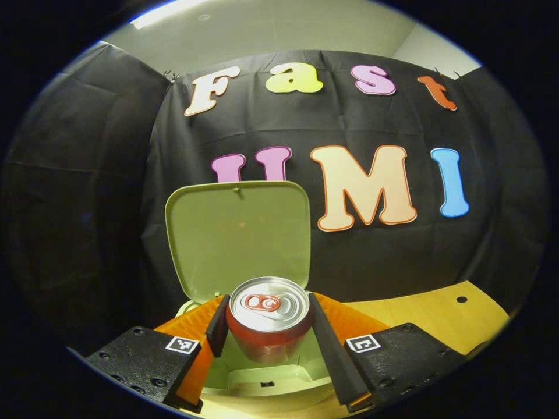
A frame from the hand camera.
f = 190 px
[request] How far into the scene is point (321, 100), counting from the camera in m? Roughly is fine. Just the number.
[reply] 0.56
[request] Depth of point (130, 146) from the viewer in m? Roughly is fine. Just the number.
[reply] 0.52
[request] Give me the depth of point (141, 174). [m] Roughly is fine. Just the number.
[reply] 0.61
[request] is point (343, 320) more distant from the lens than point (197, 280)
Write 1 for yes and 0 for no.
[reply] 0
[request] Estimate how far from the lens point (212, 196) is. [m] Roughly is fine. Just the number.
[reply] 0.21
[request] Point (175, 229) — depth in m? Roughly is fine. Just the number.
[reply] 0.20
